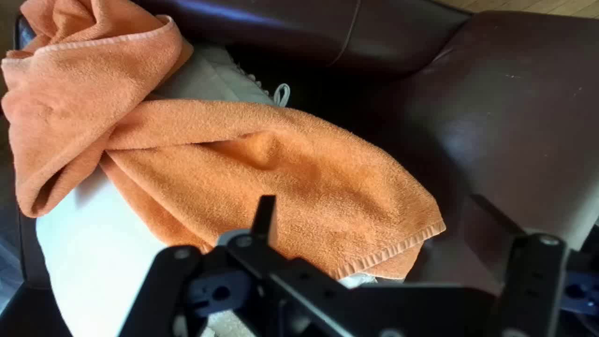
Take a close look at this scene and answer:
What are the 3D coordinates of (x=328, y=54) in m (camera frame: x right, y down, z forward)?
(0.038, -0.168, 0.498)

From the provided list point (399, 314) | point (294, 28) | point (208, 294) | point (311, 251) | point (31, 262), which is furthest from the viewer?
point (31, 262)

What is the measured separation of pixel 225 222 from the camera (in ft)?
1.221

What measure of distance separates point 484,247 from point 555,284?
2.14 inches

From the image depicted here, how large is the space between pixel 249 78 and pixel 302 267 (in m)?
0.482

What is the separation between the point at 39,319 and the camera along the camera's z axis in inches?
25.42

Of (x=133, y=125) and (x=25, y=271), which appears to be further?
(x=25, y=271)

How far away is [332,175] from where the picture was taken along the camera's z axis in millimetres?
397

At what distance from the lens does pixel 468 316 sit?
84mm

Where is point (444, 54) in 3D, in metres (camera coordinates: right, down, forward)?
(0.199, -0.161, 0.480)

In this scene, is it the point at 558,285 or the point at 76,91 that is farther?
the point at 76,91

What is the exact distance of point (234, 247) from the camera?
4.39 inches

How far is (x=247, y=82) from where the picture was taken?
1.688 ft

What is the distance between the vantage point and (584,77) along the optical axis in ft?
1.230

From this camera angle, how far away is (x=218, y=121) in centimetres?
39.9

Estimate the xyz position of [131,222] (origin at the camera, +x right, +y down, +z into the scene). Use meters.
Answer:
(-0.212, 0.064, 0.426)

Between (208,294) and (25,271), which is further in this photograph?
(25,271)

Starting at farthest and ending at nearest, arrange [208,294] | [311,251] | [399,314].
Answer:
1. [311,251]
2. [208,294]
3. [399,314]

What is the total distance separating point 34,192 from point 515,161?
0.570m

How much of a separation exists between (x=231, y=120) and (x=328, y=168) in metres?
0.125

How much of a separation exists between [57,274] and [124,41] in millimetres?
331

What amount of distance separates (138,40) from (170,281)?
394 millimetres

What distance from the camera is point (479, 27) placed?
1.496ft
